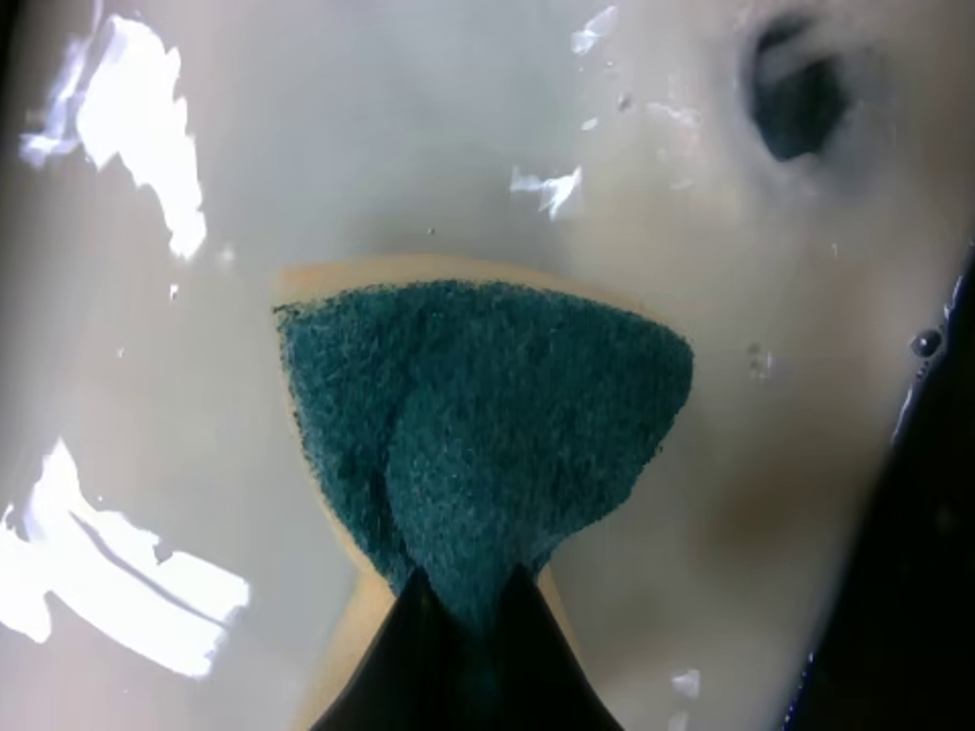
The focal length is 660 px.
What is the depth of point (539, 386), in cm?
10.0
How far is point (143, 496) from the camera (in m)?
0.121
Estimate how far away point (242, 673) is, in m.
0.128
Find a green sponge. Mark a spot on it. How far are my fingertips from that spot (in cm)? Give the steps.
Where the fingertips would meet: pixel (467, 600), depth ~ 9.5 cm
Green sponge: pixel (488, 392), depth ~ 9.8 cm
Ahead = object depth - fingertip depth = 9.8 - 9.5 = 0.3 cm
Right of the fingertips ~ 0.3 cm
Down from the fingertips ~ -3.0 cm
Straight-line distance = sqrt(ahead**2 + right**2 + down**2) = sqrt(0.3**2 + 0.3**2 + (-3.0)**2) = 3.0 cm
